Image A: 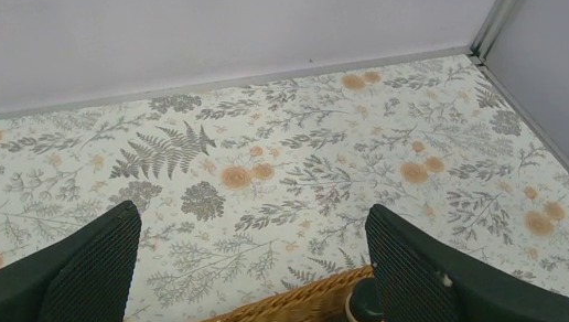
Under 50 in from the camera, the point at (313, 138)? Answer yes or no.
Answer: yes
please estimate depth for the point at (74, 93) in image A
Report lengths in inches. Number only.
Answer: 28.1
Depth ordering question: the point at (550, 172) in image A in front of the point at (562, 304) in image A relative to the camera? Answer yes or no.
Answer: no
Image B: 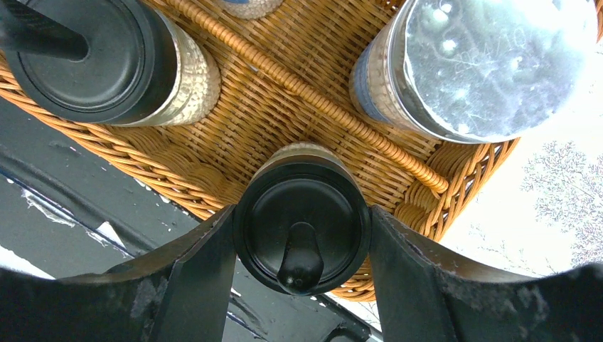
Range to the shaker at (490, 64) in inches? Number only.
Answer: 3.5
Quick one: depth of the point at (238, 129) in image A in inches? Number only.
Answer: 28.4
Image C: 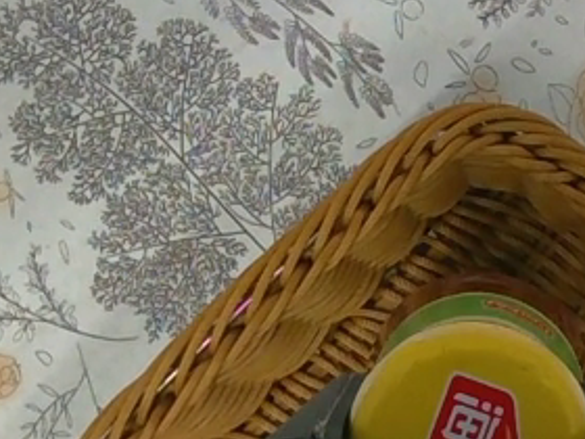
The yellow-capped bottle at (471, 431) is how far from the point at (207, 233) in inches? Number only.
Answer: 9.2
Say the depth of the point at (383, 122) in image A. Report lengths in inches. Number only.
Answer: 30.3
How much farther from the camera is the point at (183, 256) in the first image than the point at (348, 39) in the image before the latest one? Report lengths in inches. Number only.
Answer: 13.6
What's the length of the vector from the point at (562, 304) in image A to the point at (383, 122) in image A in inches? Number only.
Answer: 27.9
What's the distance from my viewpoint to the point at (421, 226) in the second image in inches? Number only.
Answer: 8.2
